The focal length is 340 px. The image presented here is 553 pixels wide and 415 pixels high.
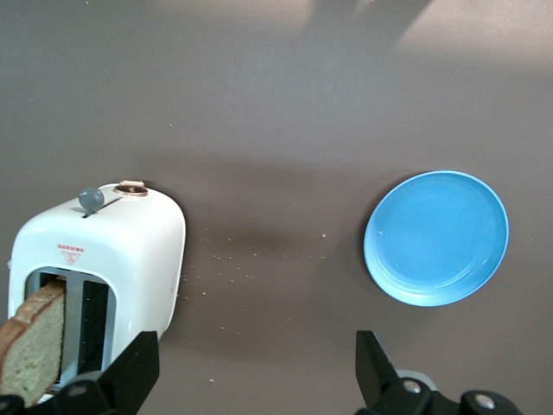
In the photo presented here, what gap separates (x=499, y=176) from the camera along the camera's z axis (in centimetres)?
46.4

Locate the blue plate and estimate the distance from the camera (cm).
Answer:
(436, 238), 47.8 cm

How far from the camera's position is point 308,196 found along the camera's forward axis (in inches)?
18.42

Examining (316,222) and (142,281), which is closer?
(142,281)

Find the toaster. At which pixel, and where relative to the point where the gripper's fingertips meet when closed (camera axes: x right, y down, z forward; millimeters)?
(104,272), offset (-156, -4, 153)

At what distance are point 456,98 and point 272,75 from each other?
243 mm

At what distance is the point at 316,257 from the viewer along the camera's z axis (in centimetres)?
49.1

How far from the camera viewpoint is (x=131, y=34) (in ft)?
1.36

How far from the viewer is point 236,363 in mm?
536

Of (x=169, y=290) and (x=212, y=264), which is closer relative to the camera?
(x=169, y=290)

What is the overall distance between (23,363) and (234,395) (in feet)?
1.13

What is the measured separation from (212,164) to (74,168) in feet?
0.62

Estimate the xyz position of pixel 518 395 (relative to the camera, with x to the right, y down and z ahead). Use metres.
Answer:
(0.400, 0.308, 0.556)

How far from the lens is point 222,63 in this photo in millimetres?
424

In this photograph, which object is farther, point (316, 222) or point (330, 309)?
point (330, 309)

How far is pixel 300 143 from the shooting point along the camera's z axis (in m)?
0.45

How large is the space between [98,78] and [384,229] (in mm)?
430

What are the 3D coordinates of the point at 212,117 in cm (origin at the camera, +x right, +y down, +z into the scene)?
(-8.8, -12.4, 44.0)

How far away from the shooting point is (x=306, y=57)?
42.3 centimetres
